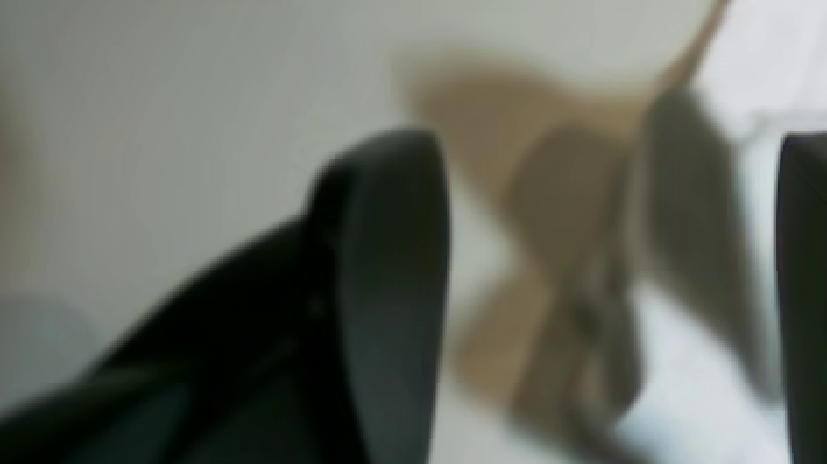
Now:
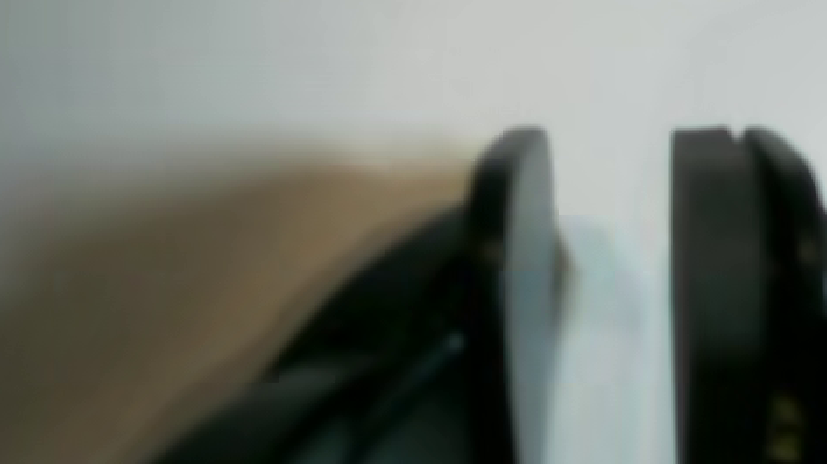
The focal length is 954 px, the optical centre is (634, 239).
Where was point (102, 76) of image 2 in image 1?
out of view
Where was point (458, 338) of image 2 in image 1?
on the gripper
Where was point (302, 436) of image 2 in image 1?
on the gripper
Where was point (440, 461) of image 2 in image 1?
on the gripper
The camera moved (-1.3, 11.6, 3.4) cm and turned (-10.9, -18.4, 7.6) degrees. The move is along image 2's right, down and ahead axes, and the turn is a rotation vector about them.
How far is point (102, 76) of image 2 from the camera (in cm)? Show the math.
Same point in image 1: out of view, so can't triangulate
Depth by eye ≈ 14.0 cm
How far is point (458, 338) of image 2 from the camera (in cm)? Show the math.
Same point in image 1: it moves with the camera, so can't triangulate
Depth by eye ≈ 8.9 cm
